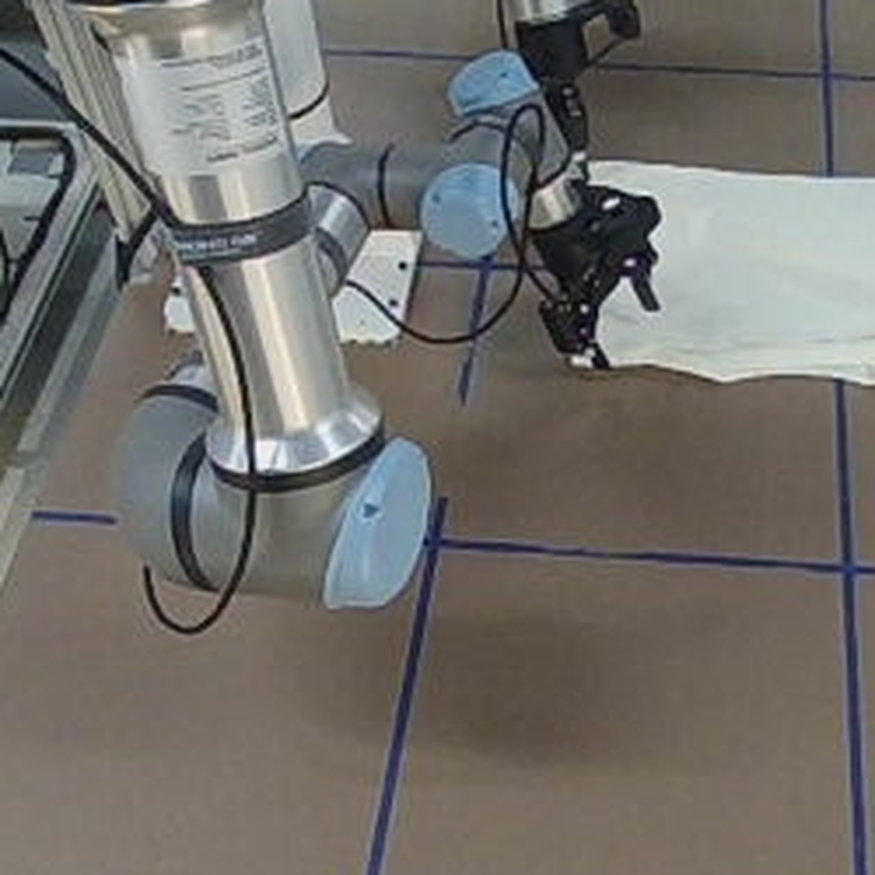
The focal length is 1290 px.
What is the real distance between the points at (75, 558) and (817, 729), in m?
0.716
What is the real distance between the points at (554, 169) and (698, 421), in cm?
29.7
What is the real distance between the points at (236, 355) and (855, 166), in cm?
103.4
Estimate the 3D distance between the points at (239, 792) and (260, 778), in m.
0.021
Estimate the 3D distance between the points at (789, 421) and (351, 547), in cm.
64.1
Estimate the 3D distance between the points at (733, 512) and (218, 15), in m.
0.724
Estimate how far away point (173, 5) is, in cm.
64.4
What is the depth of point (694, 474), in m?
1.303
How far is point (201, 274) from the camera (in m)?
0.749
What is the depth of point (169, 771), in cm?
111.2
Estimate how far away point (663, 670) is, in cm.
116.8
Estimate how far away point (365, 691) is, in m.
1.157
